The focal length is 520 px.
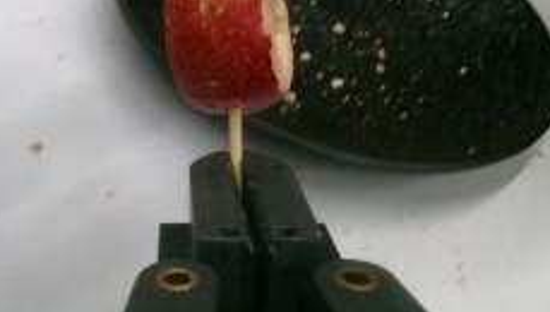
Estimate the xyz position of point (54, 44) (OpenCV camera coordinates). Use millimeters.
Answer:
(-91, -47, 204)

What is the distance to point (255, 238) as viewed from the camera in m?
0.080

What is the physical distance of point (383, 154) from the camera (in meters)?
0.188

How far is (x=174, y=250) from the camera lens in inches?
3.14

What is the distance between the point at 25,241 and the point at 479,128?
0.173 m

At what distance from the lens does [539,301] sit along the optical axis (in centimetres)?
19.8

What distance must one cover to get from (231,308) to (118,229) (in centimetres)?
9.8

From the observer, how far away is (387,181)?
0.213 meters

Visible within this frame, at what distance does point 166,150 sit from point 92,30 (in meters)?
0.071

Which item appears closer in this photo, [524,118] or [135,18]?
[135,18]

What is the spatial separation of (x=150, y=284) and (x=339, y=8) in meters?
0.221

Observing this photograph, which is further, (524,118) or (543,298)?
(524,118)

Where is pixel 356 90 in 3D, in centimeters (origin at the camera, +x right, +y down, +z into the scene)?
(3.2, -2.7, 22.5)

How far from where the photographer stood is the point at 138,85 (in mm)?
204

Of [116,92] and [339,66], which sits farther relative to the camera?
[339,66]

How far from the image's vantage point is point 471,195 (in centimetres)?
22.1

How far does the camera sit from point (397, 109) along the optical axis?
0.730 ft

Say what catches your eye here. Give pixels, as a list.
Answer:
- thin wooden skewer [234, 135]
